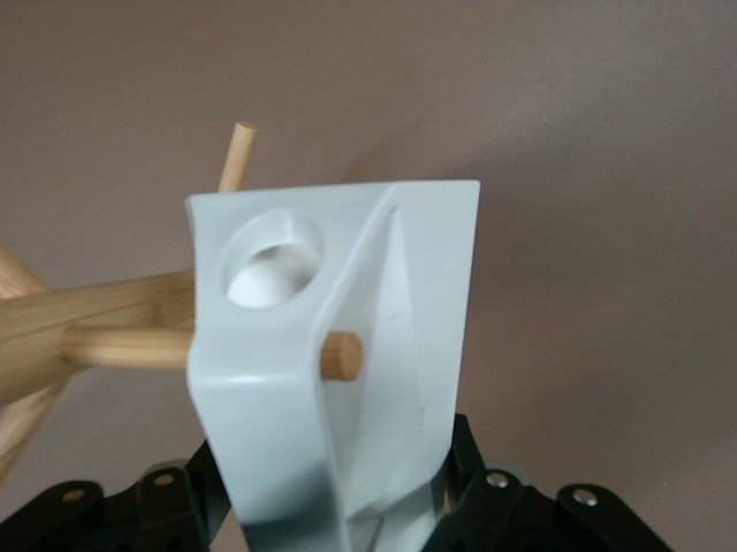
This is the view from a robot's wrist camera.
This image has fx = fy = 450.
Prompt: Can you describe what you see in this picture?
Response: A white, angular plastic-looking piece with a round hole sits between two black gripper fingers, with a wooden peg poking through it from a pale wooden stand against a plain brownish background.

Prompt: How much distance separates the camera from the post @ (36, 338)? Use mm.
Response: about 103 mm

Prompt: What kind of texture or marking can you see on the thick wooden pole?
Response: It has a smooth surface with faint wood grain lines running along it.

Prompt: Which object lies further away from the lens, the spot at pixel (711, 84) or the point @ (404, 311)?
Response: the spot at pixel (711, 84)

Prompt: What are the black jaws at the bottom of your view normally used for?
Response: Gripping and holding objects

